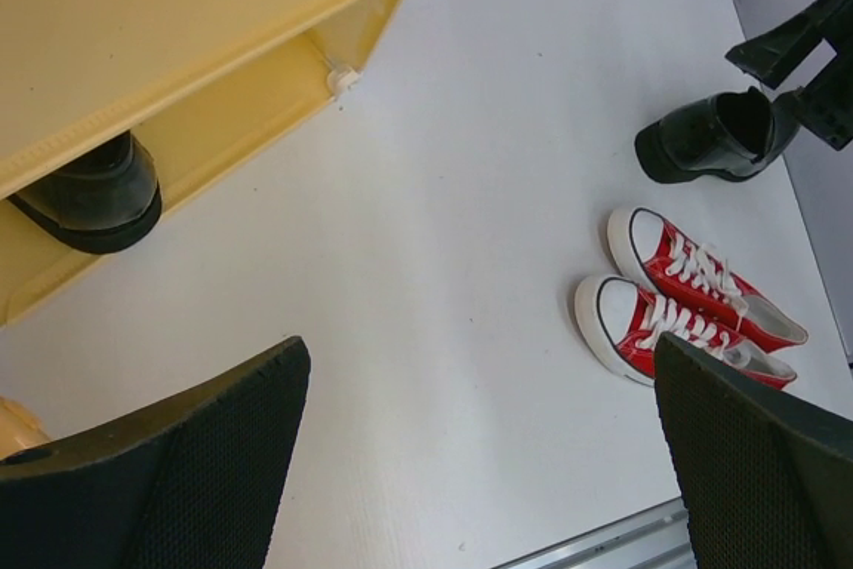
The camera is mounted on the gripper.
### If the sneaker @ column 653, row 252 is nudged a bit to the right in the camera view, does the horizontal gap between it and the black loafer @ column 99, row 203 shrink?
No.

### With the photo rotated by one half turn, is the sneaker @ column 653, row 252 to the left or right of the black loafer @ column 99, row 203?
Left.

